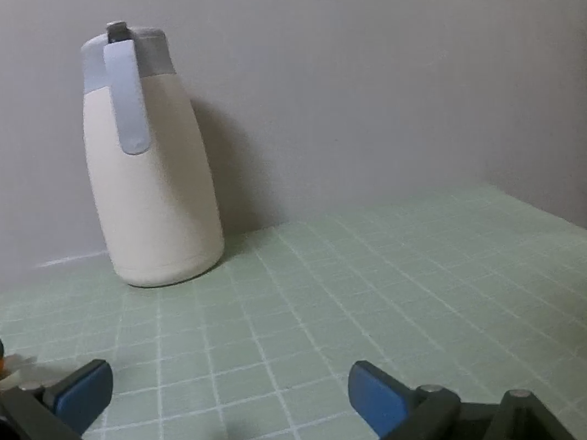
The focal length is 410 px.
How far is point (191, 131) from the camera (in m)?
0.401
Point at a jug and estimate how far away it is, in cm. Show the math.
Position in the image: (167, 194)
Edge pixels: (87, 165), (201, 140)
Size in the image = sqrt((201 - 87)^2 + (165 - 140)^2) = 117 px
Physical size ≈ 12.1 cm
Depth = focal length * physical size / size in the image = 410 * 12.1 / 117 = 42.4 cm
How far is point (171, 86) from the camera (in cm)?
37.6
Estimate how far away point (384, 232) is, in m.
0.453
